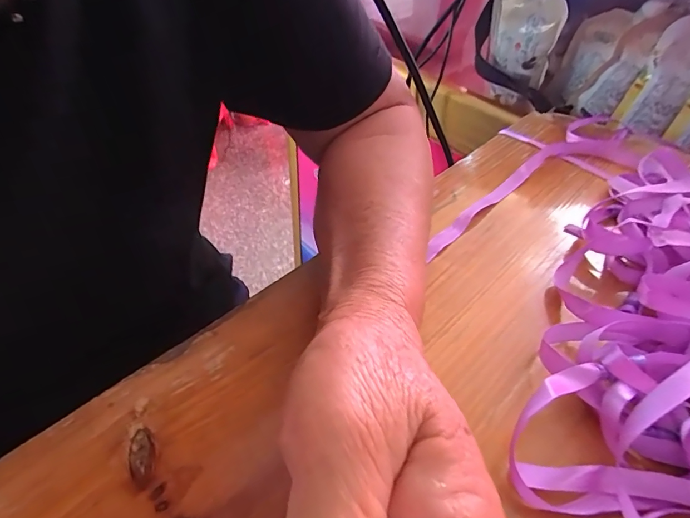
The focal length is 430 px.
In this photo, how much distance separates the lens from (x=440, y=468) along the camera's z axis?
0.311ft

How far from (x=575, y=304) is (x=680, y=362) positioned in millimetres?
52

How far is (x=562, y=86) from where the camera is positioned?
48.8cm

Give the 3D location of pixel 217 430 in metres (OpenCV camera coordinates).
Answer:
(-0.056, 0.075, 0.184)

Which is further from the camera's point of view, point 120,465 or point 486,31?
point 486,31

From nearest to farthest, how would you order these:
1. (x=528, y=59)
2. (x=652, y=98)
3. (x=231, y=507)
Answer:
(x=231, y=507)
(x=652, y=98)
(x=528, y=59)

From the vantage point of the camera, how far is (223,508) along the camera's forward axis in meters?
0.160

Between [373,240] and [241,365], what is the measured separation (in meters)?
0.090

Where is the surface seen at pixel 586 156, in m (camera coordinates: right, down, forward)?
(0.207, -0.087, 0.371)

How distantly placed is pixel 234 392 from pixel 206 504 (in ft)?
0.161

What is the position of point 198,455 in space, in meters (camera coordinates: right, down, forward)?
(-0.061, 0.082, 0.176)

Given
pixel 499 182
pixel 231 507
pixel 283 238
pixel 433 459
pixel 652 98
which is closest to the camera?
pixel 433 459

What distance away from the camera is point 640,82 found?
426 millimetres

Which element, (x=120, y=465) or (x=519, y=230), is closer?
(x=120, y=465)

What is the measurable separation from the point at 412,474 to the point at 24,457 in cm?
17.2

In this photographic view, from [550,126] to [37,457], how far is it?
0.451 meters

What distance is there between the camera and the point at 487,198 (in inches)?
12.36

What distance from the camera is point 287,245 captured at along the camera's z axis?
1.333 metres

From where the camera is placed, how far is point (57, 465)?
0.564 feet

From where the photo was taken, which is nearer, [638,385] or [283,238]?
[638,385]

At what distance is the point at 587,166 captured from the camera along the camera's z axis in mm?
354

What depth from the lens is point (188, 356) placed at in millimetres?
214

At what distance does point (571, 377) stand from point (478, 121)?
1.249 ft
